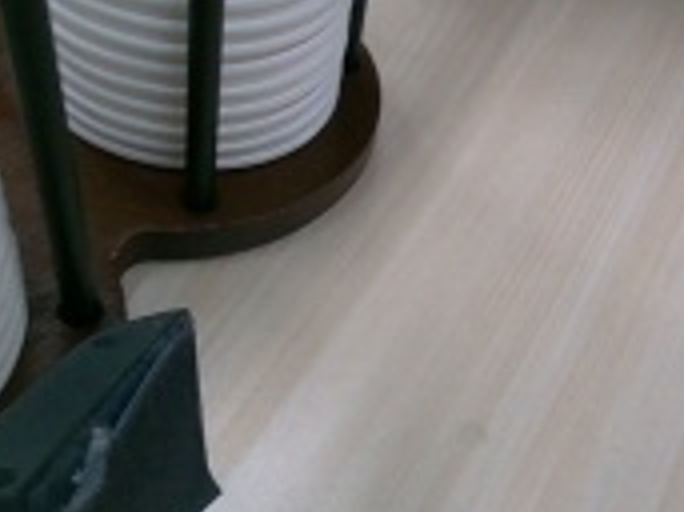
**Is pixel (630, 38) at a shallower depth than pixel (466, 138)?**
no

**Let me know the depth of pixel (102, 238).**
0.191 m

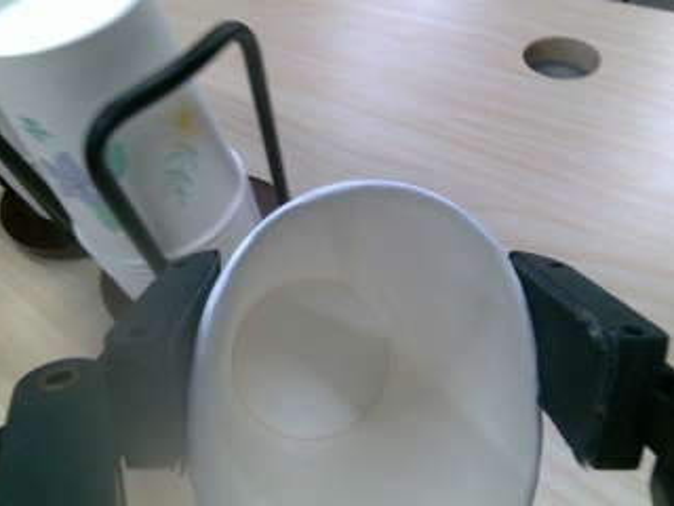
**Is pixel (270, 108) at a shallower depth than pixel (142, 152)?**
no

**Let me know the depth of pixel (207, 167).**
0.161 m

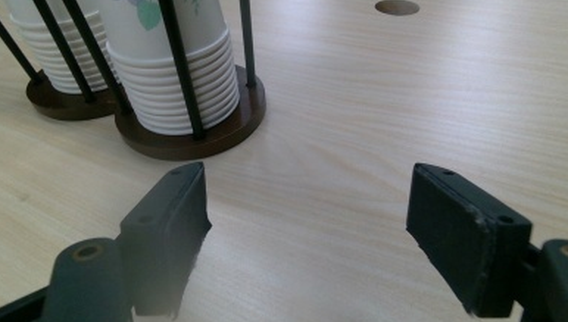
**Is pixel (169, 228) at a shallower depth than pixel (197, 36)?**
yes

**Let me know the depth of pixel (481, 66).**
0.269 m

